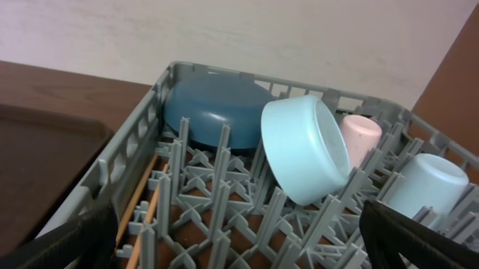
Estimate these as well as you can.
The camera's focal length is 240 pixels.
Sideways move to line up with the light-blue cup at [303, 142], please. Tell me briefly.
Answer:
5.7 centimetres right or so.
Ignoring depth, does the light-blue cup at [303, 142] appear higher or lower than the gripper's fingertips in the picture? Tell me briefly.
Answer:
The light-blue cup at [303, 142] is higher in the picture.
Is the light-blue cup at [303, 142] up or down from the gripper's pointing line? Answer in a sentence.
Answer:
It's down.
